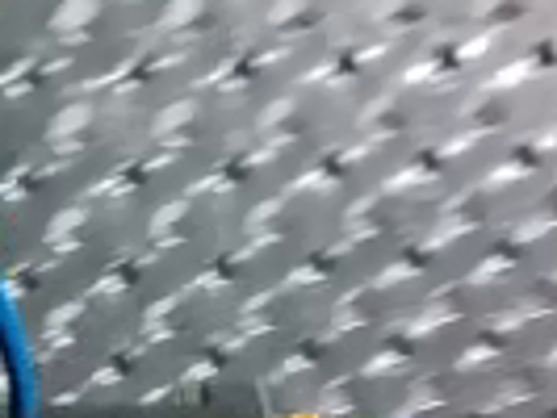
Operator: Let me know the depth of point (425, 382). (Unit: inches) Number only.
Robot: 11.0
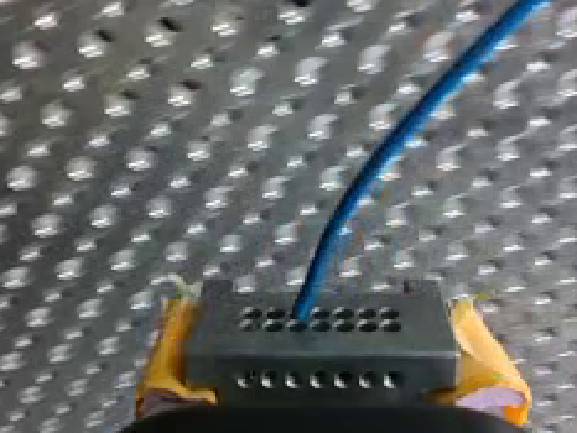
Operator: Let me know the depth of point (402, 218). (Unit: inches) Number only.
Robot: 10.3
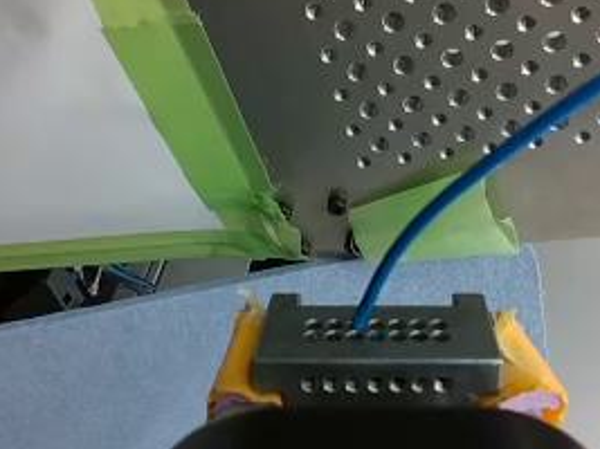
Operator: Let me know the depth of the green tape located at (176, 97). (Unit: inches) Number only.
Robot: 12.5
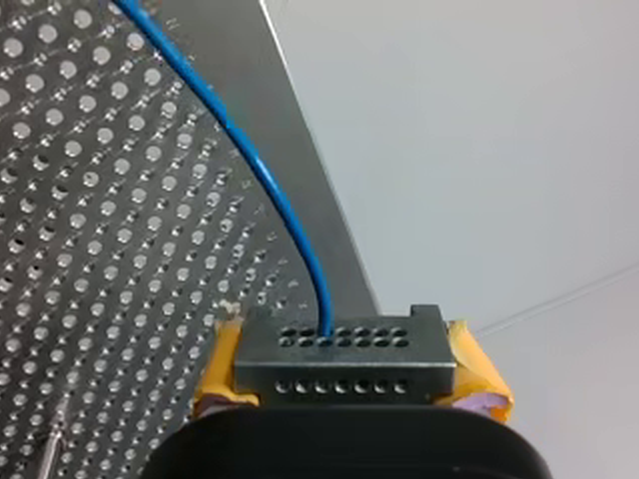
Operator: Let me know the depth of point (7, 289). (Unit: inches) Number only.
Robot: 15.2
